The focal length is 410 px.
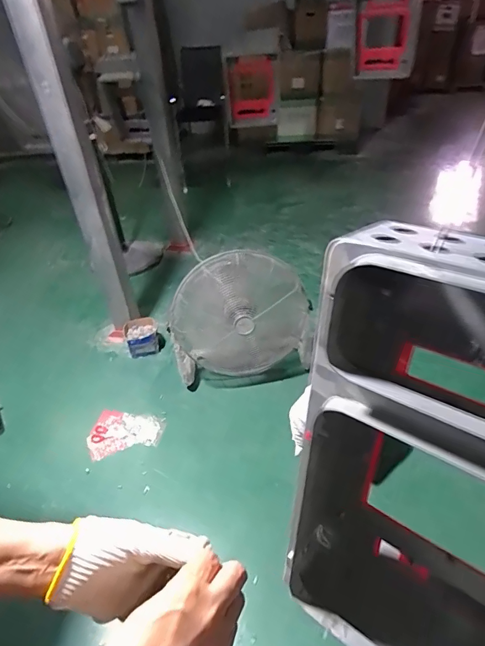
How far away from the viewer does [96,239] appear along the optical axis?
1.638 metres

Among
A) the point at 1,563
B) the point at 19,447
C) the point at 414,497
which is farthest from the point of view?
the point at 19,447

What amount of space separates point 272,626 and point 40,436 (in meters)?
1.037

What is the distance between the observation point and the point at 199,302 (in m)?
1.540

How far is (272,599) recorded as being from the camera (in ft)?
3.614

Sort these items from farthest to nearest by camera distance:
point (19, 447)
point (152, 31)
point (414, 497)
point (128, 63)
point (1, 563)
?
point (128, 63), point (152, 31), point (19, 447), point (414, 497), point (1, 563)

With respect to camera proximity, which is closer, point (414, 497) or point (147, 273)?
point (414, 497)

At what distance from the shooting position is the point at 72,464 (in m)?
1.450

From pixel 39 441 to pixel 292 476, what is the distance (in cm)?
94.0

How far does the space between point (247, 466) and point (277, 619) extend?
0.474 metres

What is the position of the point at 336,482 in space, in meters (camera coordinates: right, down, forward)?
(0.153, 0.259, 0.668)

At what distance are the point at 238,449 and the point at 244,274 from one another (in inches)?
25.77

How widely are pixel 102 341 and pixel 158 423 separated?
54.8 cm

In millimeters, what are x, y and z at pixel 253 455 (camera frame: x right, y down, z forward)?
(41, 476, 1480)

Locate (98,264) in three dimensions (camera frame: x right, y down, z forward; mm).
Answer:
(-599, -242, 1705)

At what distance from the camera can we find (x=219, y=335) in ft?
5.237

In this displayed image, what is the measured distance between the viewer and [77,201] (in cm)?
157.6

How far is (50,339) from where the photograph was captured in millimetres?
1962

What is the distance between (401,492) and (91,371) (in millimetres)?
1310

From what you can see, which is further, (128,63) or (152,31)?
(128,63)

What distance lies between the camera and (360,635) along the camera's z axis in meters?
0.589

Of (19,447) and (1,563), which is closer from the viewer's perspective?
(1,563)

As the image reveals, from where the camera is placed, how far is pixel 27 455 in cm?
147.1
